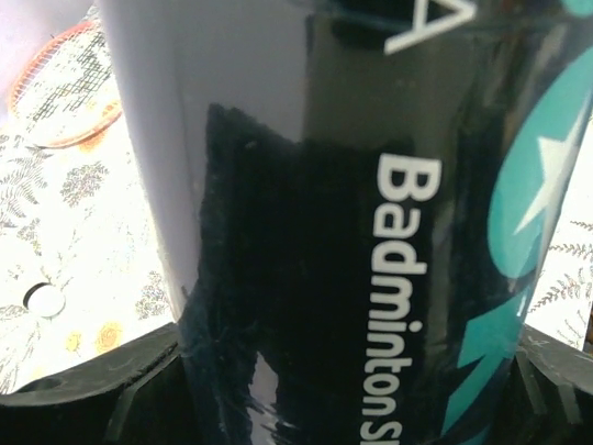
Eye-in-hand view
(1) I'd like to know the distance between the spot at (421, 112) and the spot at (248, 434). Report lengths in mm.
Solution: ~59 mm
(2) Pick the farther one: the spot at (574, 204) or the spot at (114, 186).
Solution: The spot at (114, 186)
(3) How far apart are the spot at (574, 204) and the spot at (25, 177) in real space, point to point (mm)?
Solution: ~570 mm
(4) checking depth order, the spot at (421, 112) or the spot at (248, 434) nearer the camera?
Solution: The spot at (421, 112)
